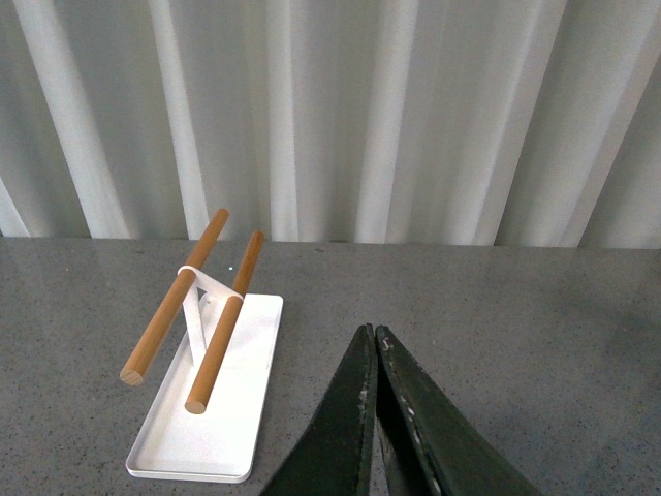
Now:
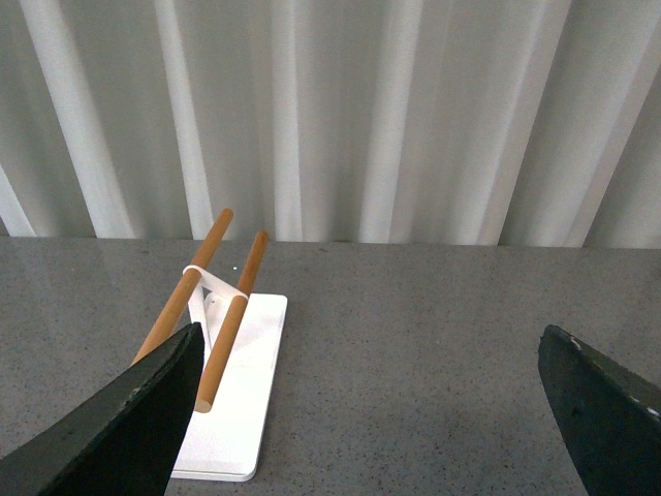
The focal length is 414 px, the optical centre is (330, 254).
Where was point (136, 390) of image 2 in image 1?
on the gripper
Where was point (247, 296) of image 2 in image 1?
[242, 296]
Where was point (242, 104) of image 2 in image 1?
[237, 104]
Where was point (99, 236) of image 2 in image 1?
[94, 236]
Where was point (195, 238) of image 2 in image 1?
[191, 238]
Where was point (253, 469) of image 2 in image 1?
[248, 470]
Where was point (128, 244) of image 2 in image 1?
[123, 244]
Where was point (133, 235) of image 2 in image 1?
[128, 235]
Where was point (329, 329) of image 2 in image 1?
[325, 329]
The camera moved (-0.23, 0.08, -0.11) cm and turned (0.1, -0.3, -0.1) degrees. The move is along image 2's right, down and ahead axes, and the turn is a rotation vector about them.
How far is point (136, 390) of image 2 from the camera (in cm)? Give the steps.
In image 1: it moves with the camera, so can't triangulate
Estimated depth: about 7.4 cm
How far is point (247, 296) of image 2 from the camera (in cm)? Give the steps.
In image 1: (242, 296)
Lens distortion: small
Corrected for the turn = (242, 296) rotated by (-0.1, 0.3, 0.1) degrees = (244, 297)
Disparity in x = 244 - 247 = -3 px, too small to triangulate
Estimated depth: about 39.4 cm
